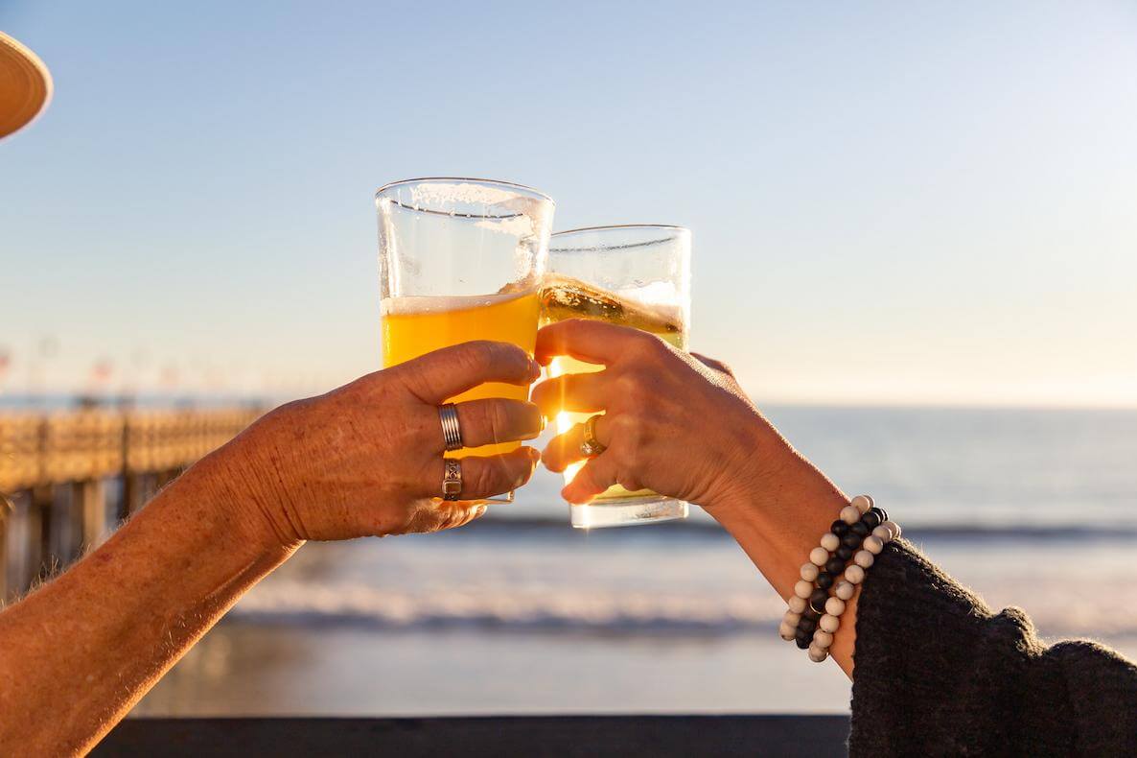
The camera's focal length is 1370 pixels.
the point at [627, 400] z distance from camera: 23.9 inches
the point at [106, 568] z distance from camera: 22.8 inches
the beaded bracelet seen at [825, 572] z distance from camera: 23.7 inches
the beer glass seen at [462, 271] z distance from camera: 25.6 inches
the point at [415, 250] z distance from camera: 25.7 inches
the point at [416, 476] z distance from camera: 23.7 inches
